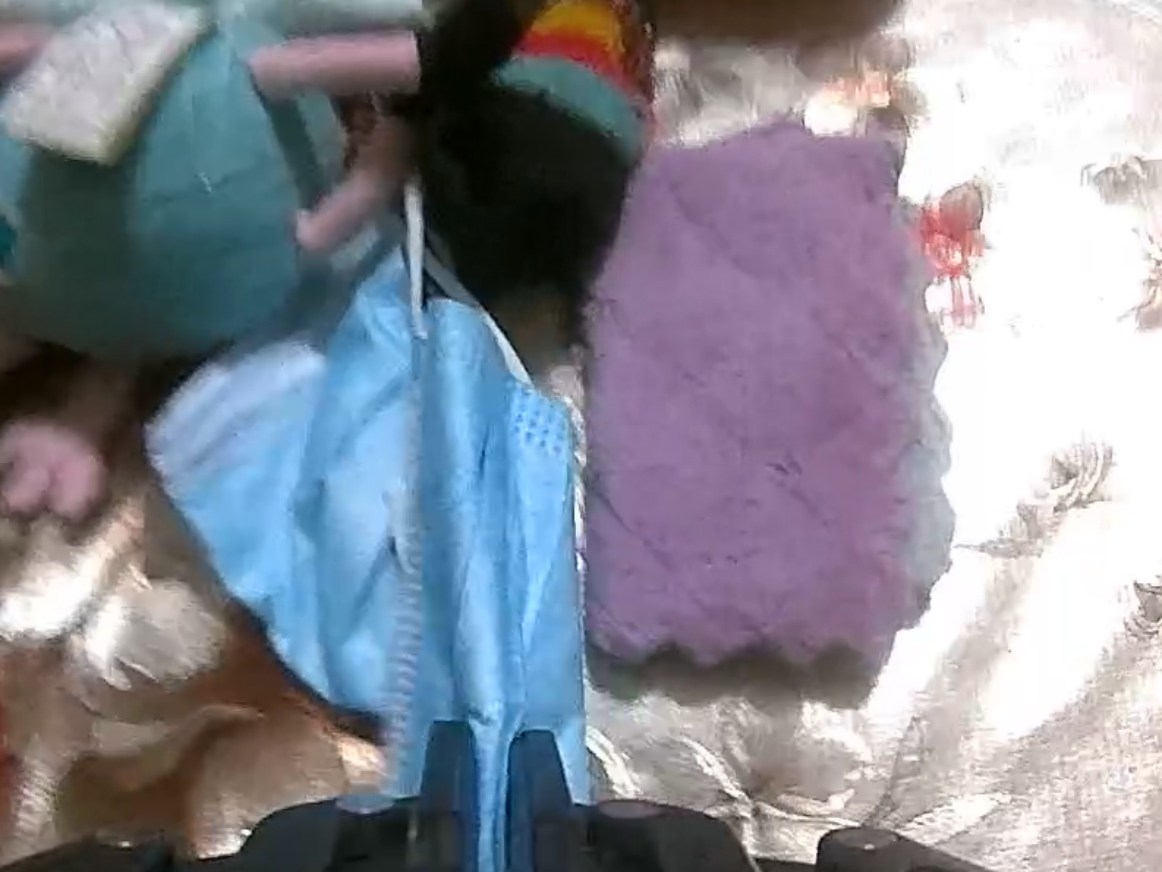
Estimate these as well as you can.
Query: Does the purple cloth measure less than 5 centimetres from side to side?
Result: no
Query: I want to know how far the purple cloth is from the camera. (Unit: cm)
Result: 18.2 centimetres
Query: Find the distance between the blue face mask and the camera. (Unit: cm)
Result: 19.8 centimetres
